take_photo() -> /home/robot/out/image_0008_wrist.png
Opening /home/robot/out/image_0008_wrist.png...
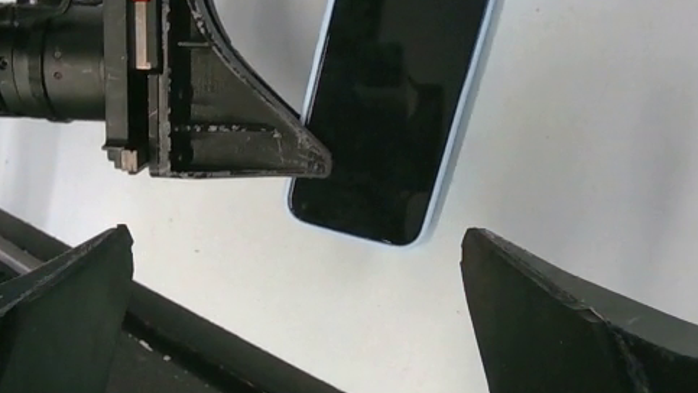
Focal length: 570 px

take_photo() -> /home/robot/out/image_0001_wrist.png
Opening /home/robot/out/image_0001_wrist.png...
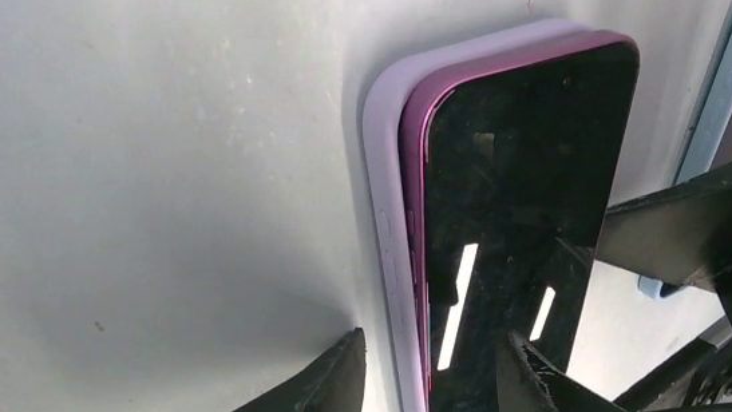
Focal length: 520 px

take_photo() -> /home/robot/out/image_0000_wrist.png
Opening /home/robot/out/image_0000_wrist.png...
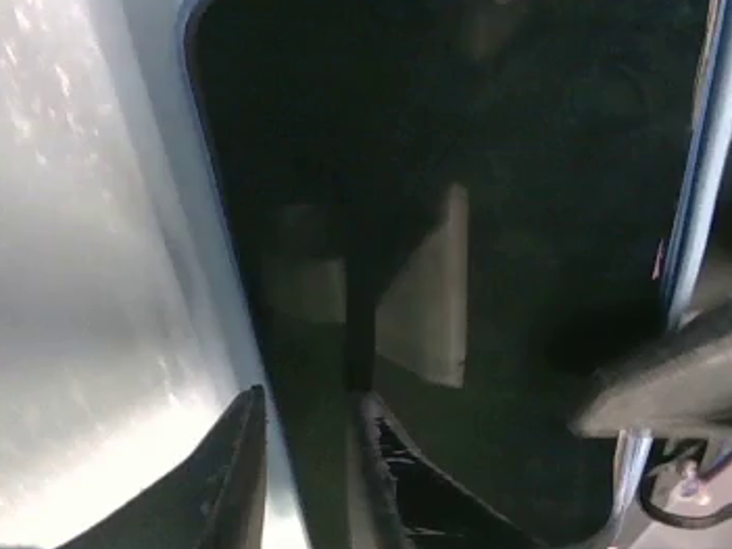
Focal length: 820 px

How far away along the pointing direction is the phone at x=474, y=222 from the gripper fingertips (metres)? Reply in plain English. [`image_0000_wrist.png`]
Around 0.011 m to go.
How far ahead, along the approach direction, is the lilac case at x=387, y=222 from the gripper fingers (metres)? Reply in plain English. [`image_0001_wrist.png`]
The lilac case at x=387, y=222: 0.012 m.
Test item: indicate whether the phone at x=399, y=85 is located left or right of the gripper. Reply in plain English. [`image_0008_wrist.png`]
right
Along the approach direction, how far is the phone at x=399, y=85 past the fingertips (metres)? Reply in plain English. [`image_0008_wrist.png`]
It's 0.135 m.
